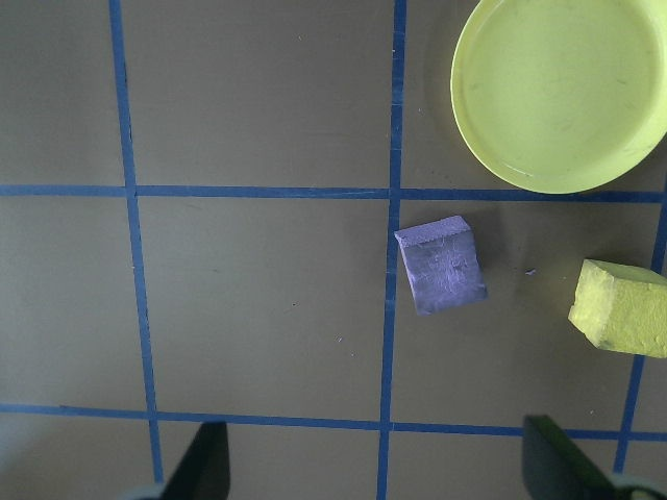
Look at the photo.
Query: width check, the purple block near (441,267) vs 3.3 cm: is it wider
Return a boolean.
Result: true
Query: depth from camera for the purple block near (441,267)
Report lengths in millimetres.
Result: 392 mm
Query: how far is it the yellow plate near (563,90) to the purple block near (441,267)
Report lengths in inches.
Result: 7.1 in
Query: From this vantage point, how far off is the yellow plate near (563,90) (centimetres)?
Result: 40.0 cm
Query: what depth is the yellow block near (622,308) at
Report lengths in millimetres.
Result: 385 mm
